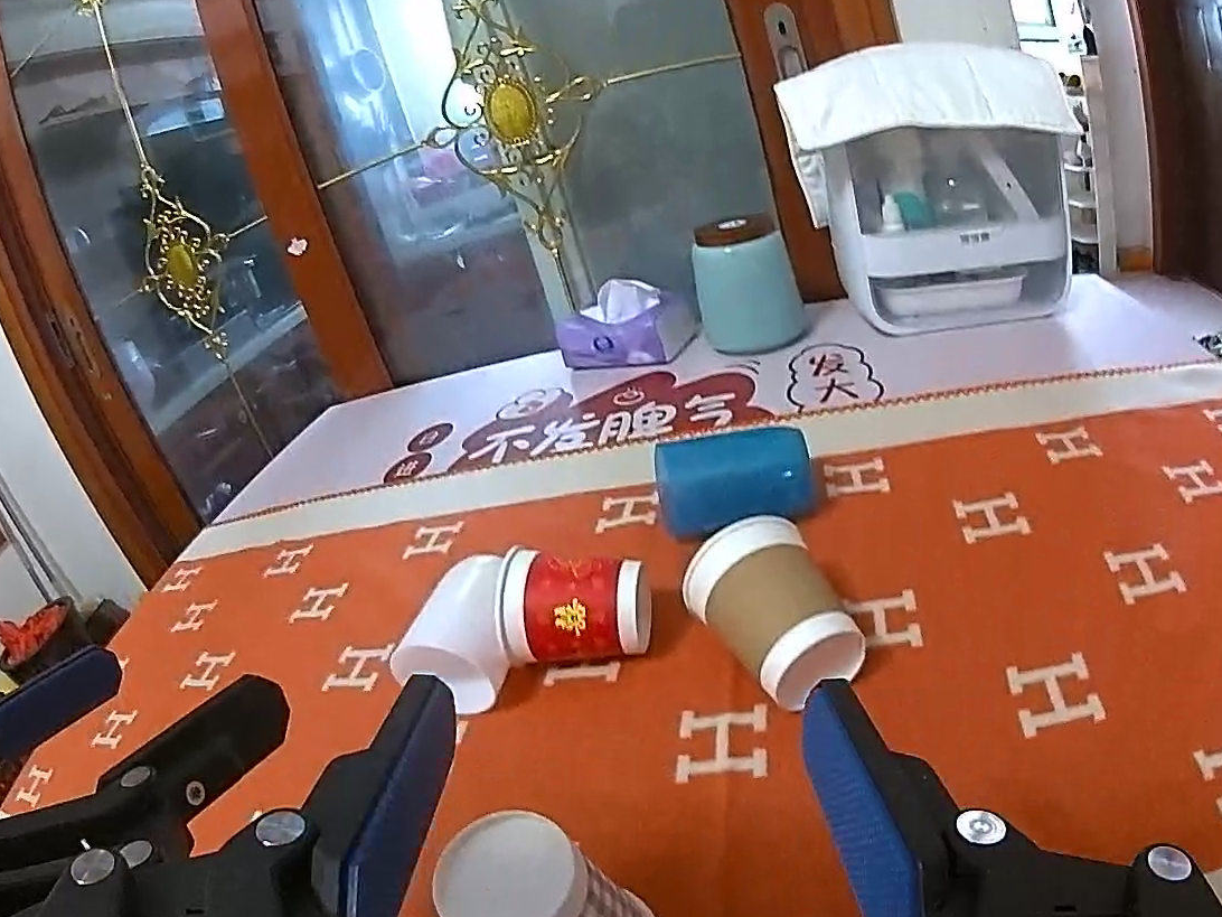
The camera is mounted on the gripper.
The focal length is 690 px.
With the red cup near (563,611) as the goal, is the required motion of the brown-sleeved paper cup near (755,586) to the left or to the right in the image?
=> Left
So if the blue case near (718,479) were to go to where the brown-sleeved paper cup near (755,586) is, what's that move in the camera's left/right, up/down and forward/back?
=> 0.3cm right / 6.0cm down / 11.4cm back
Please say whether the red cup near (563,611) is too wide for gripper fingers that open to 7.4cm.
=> Nope
